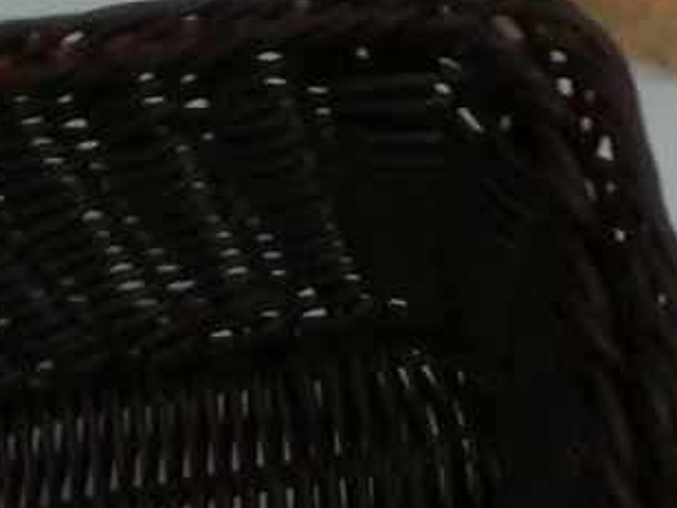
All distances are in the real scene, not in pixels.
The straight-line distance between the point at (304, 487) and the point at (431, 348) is 56 millimeters.
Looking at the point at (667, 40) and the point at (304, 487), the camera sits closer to the point at (304, 487).
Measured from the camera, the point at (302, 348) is 399 millimeters away.
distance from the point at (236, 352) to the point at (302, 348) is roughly 20 millimeters
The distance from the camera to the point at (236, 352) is 398 millimeters.
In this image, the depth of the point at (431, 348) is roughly 399 millimeters.
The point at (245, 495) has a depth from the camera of 381 millimeters.
